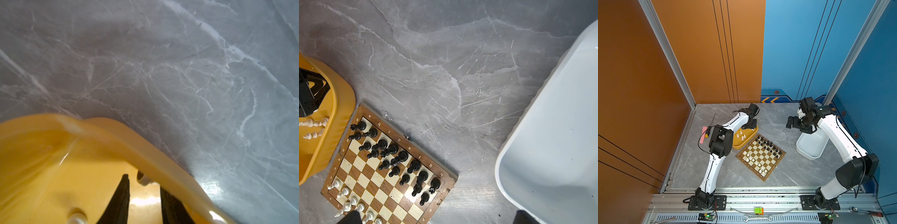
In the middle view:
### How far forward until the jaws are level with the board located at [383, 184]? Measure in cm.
Roughly 18.5cm

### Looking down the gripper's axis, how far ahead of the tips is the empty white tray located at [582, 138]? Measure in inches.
Roughly 5.7in

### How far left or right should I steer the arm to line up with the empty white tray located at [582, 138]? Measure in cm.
Right 22.4cm

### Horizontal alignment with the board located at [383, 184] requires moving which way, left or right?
Left

